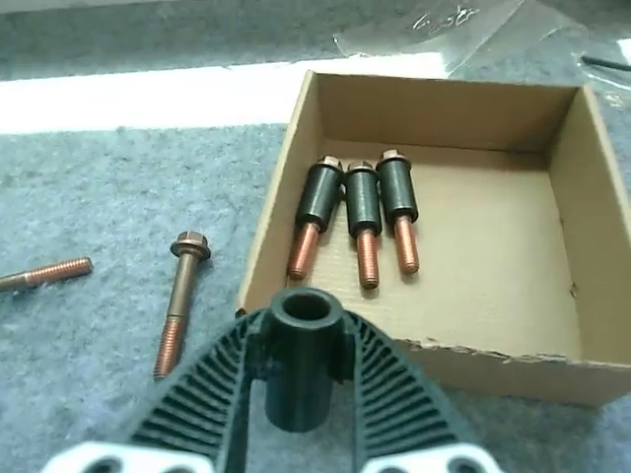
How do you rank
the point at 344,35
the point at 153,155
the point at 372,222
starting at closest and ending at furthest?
the point at 372,222, the point at 153,155, the point at 344,35

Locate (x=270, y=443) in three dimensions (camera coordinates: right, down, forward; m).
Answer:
(-0.024, 0.087, 0.187)

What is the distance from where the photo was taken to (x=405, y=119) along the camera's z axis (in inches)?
10.59

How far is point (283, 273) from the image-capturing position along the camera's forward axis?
8.75 inches

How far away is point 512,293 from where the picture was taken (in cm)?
22.1

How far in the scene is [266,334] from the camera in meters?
0.110

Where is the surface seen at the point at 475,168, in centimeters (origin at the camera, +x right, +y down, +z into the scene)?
(9.0, -4.1, 27.0)

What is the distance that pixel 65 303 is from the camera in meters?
0.230

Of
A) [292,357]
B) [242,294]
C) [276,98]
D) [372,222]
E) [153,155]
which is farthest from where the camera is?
[276,98]

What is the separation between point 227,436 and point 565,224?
21.9 cm

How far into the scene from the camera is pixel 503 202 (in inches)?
10.01

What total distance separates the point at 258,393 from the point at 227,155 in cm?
15.7

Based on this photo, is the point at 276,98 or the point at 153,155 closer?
the point at 153,155

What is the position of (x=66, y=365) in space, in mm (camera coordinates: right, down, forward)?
(-123, 60, 211)

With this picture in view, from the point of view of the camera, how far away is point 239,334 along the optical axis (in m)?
0.108

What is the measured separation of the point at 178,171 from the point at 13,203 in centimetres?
10.1

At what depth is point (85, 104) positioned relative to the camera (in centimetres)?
32.7

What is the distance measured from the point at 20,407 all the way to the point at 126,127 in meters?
0.189

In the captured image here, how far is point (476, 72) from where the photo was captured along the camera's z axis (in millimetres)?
328

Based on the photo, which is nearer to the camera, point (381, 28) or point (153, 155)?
point (153, 155)

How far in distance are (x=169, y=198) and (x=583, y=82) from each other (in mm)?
294

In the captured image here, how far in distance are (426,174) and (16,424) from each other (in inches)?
9.57

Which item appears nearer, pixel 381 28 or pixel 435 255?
pixel 435 255
